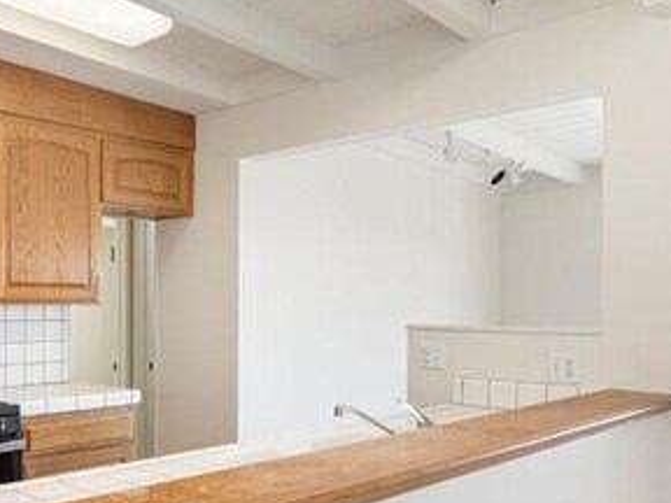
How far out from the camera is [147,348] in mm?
4092

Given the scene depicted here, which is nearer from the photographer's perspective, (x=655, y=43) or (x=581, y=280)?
(x=655, y=43)

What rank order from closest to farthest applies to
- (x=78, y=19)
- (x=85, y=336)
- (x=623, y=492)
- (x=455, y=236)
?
(x=623, y=492) → (x=78, y=19) → (x=85, y=336) → (x=455, y=236)

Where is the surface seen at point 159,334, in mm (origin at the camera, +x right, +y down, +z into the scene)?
(-984, 459, 3966)

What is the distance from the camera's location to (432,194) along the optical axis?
5892 millimetres

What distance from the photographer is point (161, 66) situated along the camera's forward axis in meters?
3.26

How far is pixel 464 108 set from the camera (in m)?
2.96

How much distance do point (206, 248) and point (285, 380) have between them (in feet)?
2.86

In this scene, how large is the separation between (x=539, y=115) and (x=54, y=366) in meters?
3.14

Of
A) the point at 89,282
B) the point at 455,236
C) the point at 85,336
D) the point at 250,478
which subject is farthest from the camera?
the point at 455,236

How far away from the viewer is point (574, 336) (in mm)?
2912

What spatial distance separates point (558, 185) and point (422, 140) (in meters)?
1.67

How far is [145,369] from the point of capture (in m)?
4.09

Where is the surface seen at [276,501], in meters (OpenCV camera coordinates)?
(-0.09, 0.36, 1.05)

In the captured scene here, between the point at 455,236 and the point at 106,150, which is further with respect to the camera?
the point at 455,236

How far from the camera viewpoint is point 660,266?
2530 millimetres

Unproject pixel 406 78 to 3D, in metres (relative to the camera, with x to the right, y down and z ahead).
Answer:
(0.26, -0.69, 3.13)

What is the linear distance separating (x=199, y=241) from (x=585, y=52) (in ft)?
6.63

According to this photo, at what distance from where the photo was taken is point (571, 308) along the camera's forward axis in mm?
6414

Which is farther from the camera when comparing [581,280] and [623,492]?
[581,280]

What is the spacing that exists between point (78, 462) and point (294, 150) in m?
1.73

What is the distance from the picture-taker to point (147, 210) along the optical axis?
12.1 ft

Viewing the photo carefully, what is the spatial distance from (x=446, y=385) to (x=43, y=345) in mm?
1915
